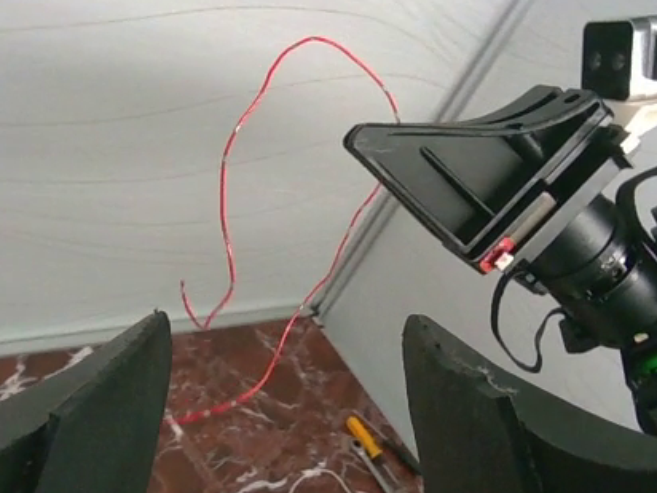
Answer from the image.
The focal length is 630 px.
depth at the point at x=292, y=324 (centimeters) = 111.7
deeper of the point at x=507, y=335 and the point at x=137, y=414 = point at x=507, y=335
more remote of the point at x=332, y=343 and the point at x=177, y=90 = point at x=332, y=343
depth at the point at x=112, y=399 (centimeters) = 9.6
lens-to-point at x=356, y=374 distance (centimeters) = 109.8
